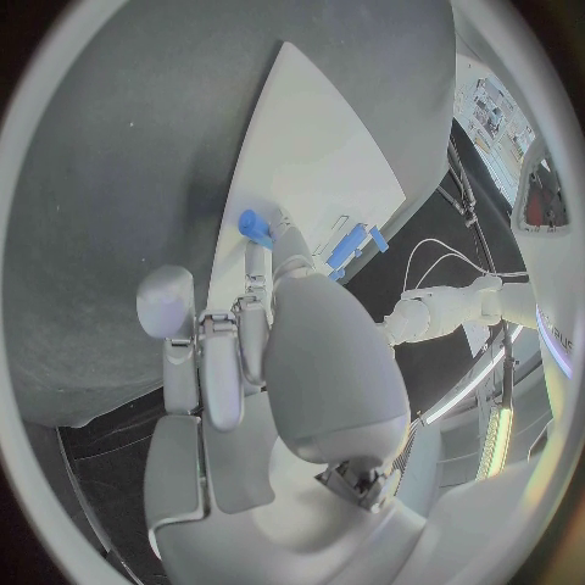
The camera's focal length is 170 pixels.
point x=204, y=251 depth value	11.0cm
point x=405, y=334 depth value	33.2cm
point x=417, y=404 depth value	81.0cm
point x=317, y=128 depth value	7.7cm
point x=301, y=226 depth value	15.3cm
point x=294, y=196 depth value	11.5cm
